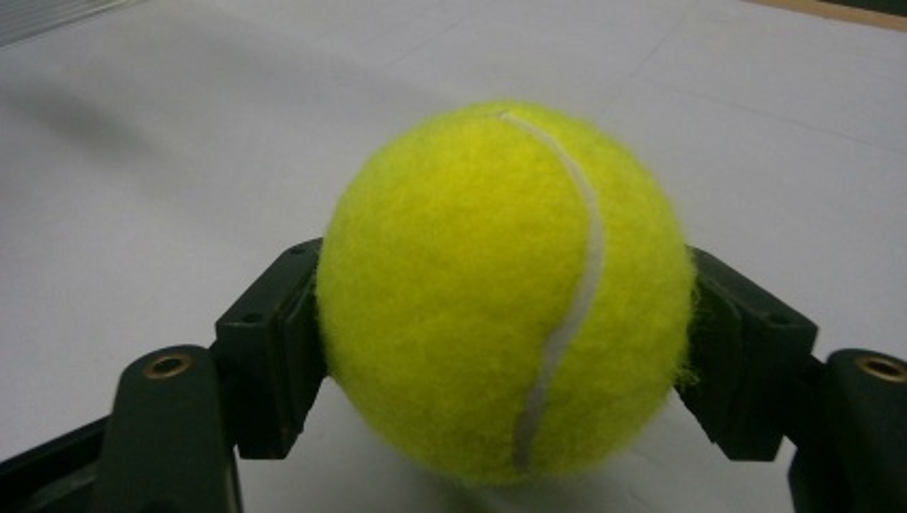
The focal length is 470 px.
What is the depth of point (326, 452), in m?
0.123
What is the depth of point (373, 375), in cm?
6.1
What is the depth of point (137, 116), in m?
0.230
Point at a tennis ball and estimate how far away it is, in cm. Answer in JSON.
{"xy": [505, 278], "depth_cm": 5.2}
